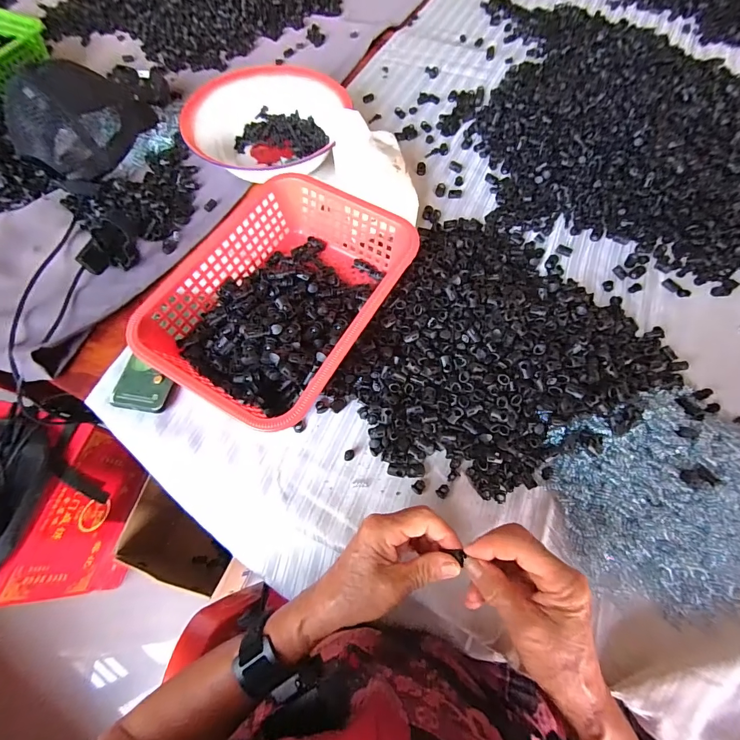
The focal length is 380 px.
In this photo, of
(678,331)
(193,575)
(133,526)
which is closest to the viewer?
(678,331)

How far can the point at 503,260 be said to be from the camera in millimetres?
501

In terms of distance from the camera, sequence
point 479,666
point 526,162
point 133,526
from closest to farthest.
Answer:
point 479,666 < point 526,162 < point 133,526

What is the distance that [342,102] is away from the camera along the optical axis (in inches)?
23.04

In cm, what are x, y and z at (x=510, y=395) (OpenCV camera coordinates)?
(15.1, 2.7, 40.5)

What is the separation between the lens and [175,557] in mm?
808

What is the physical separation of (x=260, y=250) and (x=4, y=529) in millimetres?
560

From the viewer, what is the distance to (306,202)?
50.3 cm

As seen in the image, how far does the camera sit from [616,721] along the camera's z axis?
24.9 cm

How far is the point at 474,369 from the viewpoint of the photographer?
41.5cm

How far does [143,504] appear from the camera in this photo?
2.425ft

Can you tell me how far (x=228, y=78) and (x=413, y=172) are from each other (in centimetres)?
33.8

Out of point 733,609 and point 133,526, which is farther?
point 133,526

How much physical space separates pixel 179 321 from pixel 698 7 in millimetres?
1110

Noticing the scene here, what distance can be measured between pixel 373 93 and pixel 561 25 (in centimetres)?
40.2

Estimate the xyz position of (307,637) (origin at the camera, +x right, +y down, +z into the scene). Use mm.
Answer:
(-46, 198, 281)

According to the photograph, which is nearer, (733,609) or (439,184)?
(733,609)

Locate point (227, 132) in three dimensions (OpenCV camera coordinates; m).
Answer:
(-0.234, -0.391, 0.624)

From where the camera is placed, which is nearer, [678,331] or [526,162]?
[678,331]

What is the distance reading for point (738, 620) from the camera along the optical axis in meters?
0.345

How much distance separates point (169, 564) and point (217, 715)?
0.610m

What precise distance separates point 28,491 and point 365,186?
0.678 m

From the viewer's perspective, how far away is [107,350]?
0.485m
